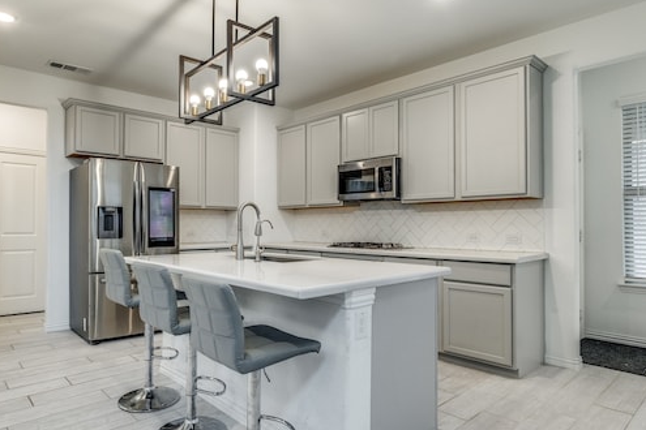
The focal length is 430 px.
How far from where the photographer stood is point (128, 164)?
4.08 m

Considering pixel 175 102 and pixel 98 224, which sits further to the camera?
pixel 175 102

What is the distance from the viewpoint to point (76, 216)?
13.6ft

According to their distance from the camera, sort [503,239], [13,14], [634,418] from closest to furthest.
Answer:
[634,418] < [13,14] < [503,239]

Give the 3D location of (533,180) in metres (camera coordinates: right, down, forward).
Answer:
(1.60, -0.26, 3.45)

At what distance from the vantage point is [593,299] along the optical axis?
4384 mm

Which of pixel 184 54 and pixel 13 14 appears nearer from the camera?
pixel 13 14

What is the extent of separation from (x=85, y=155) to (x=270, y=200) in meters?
2.18

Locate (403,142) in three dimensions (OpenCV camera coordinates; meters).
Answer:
(0.75, -0.68, 4.17)

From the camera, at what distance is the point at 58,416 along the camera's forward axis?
7.76ft

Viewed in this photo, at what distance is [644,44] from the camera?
10.6 ft

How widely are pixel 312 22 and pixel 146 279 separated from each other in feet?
7.59

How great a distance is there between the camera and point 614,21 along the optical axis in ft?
11.0

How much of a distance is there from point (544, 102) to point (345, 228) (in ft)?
7.79

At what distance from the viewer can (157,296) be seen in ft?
7.10

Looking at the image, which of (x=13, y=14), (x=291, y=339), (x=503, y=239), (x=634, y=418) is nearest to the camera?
(x=291, y=339)

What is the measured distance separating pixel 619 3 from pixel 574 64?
1.47 feet

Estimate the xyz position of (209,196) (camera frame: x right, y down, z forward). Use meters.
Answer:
(-1.40, -0.23, 5.15)

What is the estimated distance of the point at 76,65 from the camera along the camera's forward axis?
402 cm

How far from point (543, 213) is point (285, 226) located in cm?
303

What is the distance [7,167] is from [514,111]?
5.70 m

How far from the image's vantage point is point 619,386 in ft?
10.1

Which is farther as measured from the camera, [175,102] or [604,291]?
[175,102]
